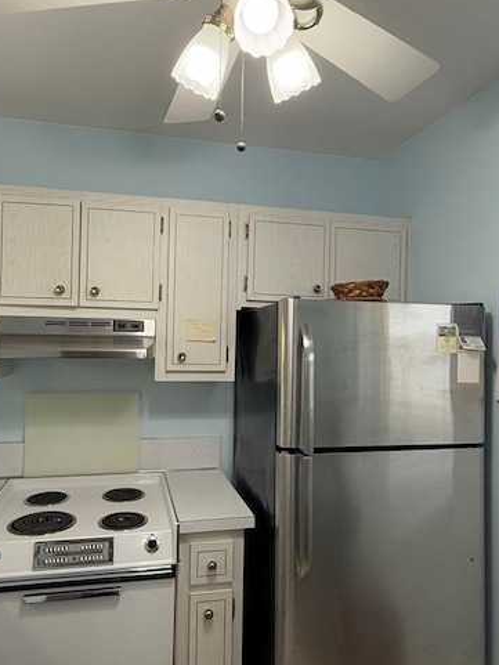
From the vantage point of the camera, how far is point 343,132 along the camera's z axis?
239 cm

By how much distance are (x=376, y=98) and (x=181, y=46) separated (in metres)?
0.84

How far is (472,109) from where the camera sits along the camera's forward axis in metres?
2.05

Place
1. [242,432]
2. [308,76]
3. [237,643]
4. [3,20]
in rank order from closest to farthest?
[308,76] < [3,20] < [237,643] < [242,432]

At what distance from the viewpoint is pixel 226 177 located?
2512 mm

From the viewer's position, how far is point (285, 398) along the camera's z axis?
169 centimetres

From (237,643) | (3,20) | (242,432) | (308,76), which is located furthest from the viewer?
(242,432)

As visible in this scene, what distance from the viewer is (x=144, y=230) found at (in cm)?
207

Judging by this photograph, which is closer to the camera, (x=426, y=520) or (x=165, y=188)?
(x=426, y=520)

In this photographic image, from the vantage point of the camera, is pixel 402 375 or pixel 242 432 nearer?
pixel 402 375

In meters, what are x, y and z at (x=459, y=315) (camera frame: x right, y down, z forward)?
(0.75, -0.06, 1.82)

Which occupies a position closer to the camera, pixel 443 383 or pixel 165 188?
pixel 443 383

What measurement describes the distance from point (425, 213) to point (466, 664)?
1815 mm

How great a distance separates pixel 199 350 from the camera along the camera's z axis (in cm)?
213

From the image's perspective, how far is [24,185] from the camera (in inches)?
85.2

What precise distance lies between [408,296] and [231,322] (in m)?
0.89

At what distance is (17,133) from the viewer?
7.32 ft

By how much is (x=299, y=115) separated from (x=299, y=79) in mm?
1277

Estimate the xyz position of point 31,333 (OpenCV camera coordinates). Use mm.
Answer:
(-829, 6, 1823)

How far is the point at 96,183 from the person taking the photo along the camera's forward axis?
2325 millimetres

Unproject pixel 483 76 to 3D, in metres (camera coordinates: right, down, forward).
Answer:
(0.87, -0.96, 1.91)

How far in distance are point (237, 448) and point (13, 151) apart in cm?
173

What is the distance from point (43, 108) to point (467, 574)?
2.52m
